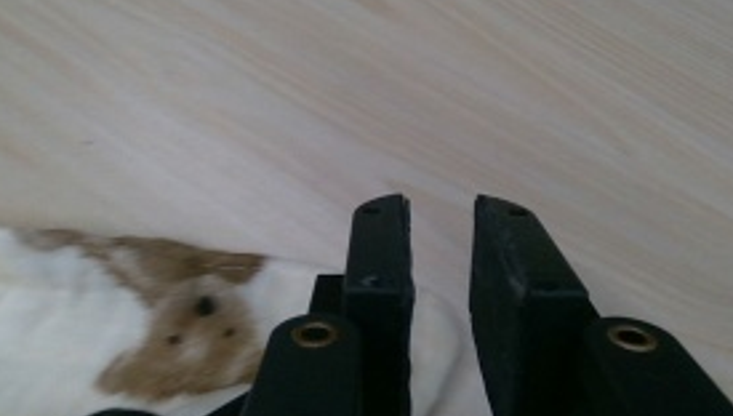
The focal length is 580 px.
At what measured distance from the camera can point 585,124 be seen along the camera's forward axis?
182 mm

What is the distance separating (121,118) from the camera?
0.578ft

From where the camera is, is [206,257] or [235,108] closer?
[206,257]

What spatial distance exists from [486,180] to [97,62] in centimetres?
12.8

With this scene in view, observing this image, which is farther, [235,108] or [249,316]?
[235,108]

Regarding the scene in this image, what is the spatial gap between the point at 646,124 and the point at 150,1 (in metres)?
0.169

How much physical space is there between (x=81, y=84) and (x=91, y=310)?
0.074 metres

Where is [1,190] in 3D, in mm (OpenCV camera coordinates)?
(-102, -5, 164)

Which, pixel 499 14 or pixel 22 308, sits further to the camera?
pixel 499 14

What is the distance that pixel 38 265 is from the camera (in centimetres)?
15.5

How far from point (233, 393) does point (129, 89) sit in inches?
3.91

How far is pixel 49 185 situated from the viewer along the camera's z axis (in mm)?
166

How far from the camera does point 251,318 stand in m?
0.151

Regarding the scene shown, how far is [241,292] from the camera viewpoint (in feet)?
0.505

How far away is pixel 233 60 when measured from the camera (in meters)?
0.187

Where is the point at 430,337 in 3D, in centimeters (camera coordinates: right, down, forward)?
(1.7, 3.3, 15.0)

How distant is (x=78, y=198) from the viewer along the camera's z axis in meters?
0.164

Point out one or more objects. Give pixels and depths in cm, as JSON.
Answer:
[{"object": "cloth", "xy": [17, 332], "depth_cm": 14.7}]
